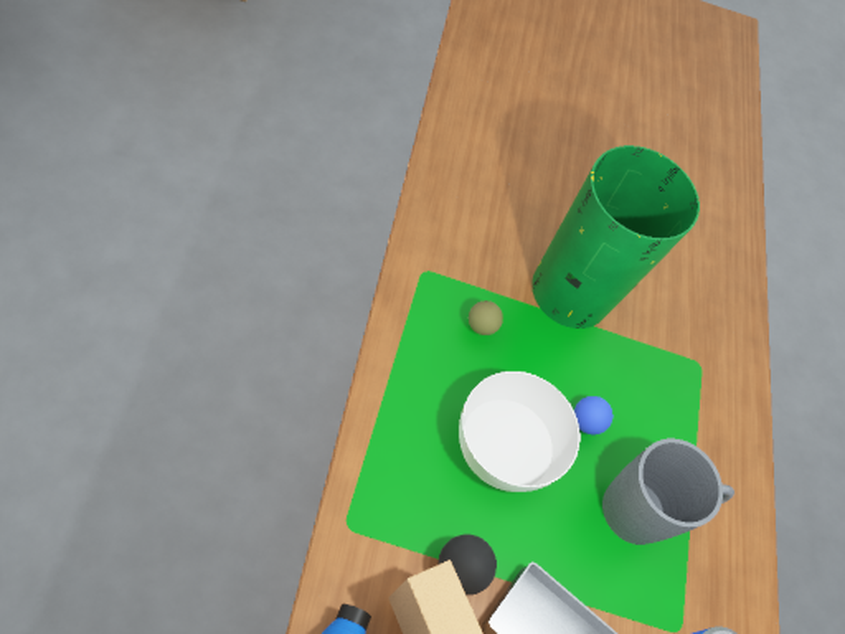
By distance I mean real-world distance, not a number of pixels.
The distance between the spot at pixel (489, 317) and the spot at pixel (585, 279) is 4.5 in.
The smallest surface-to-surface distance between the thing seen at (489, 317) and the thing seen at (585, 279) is 2.4 in.
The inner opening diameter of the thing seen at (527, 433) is 4.9 in.
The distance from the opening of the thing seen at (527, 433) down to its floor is 1.9 in.
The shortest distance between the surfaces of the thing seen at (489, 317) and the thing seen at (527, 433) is 2.6 in.
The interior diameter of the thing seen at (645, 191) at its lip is 4.5 in.
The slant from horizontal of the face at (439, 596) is 0°.
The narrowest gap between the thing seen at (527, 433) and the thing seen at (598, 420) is 0.8 in.
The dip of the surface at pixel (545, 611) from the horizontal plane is 0°.
